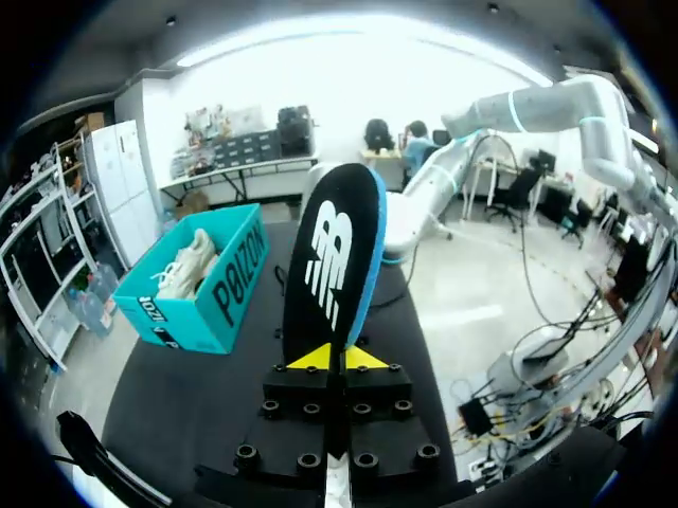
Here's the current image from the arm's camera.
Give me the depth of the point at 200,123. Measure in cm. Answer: Roughly 233.7 centimeters
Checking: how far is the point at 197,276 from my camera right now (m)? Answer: Roughly 0.543 meters
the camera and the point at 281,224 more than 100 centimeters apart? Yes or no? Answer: No
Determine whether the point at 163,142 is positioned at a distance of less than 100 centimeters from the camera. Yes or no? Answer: No
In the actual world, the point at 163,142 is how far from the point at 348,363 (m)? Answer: Roughly 3.826 meters
